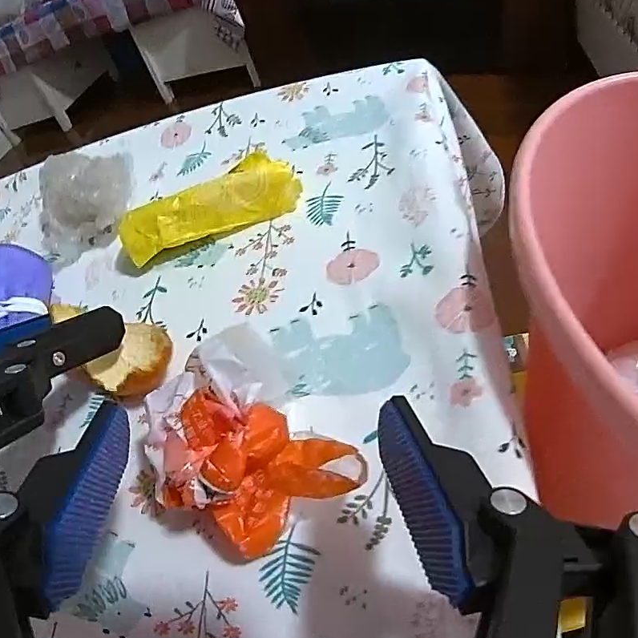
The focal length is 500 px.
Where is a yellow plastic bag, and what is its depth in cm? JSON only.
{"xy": [259, 189], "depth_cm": 23.5}
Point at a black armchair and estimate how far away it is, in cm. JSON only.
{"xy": [316, 12], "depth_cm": 115.1}
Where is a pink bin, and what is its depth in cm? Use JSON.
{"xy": [623, 219], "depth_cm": 21.4}
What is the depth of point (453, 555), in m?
0.063
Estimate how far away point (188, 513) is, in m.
0.156
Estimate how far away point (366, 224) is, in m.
0.220
